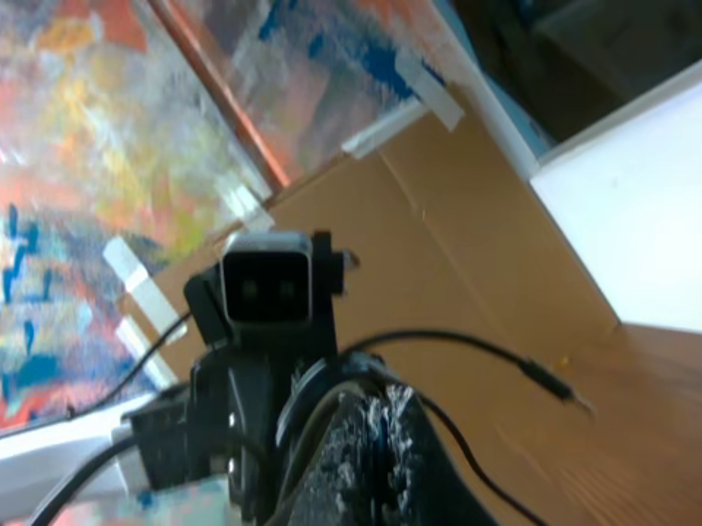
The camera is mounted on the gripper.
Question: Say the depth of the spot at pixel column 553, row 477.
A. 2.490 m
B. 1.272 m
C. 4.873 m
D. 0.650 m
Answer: D. 0.650 m

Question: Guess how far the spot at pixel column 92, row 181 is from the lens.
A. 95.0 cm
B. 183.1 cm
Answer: A. 95.0 cm

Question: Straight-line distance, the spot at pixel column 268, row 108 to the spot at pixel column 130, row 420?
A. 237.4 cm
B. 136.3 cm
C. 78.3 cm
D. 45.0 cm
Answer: C. 78.3 cm

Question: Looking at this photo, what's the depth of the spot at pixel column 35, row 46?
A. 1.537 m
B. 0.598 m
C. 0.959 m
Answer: C. 0.959 m

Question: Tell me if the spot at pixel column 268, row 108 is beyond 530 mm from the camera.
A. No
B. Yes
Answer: B. Yes

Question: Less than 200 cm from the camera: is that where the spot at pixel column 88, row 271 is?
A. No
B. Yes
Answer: B. Yes

